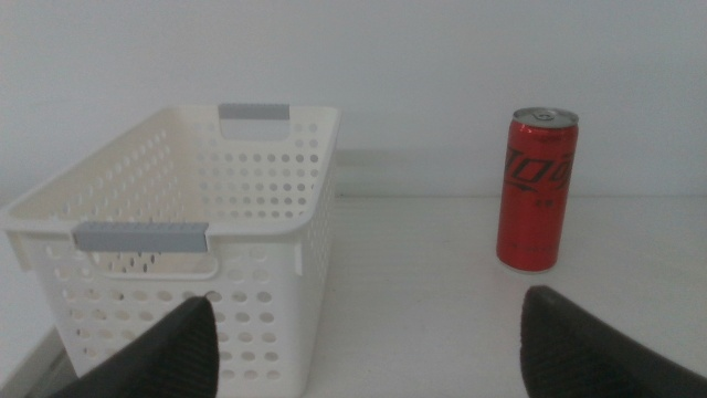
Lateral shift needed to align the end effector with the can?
15.2 cm to the right

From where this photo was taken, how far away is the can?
About 42.3 cm

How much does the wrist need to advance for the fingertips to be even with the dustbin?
About 41.3 cm

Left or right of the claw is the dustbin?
Left

